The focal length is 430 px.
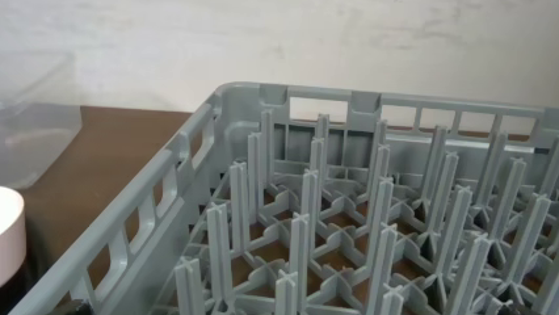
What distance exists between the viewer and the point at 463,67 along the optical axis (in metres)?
0.574

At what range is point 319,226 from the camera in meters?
0.381

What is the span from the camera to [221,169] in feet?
1.464

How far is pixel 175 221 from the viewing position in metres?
0.327

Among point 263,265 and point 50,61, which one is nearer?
point 263,265

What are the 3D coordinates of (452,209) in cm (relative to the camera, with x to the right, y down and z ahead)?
(12.3, 3.7, 29.8)

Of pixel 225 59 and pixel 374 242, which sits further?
pixel 225 59

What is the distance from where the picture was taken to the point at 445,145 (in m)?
0.399

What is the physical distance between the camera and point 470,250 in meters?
0.247

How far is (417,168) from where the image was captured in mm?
449

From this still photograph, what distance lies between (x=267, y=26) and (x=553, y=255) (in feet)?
1.406

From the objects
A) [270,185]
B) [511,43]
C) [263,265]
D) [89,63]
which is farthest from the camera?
[89,63]

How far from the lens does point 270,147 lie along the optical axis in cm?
44.5

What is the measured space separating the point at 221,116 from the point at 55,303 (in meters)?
0.264

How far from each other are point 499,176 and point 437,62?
208 millimetres

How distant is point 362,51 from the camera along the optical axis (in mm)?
582

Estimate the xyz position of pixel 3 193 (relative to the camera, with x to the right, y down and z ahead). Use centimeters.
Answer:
(-22.3, 2.9, 35.1)

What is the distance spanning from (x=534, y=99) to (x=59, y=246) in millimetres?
606

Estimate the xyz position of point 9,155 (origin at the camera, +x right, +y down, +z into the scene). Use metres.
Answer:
(-0.260, -0.002, 0.420)

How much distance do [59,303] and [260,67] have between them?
0.448 meters

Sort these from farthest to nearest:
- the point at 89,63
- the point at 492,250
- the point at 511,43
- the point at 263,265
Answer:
the point at 89,63
the point at 511,43
the point at 492,250
the point at 263,265

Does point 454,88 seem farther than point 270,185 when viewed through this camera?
Yes

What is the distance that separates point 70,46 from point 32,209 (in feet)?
1.001
